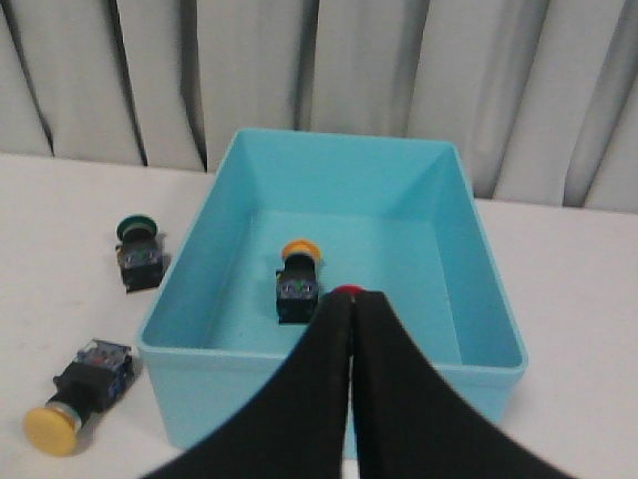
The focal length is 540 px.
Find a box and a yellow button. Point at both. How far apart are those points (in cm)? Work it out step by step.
Box: at (384, 204), depth ≈ 62.2 cm
Yellow button: at (50, 431), depth ≈ 35.9 cm
Difference across the image ≈ 27.7 cm
Depth difference = 62.2 - 35.9 = 26.3 cm
Distance = √(difference across the image² + depth difference²) = √(27.7² + 26.3²) = 38.2 cm
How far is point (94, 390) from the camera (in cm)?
38.9
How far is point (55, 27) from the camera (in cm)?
58.1
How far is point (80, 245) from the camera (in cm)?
56.1
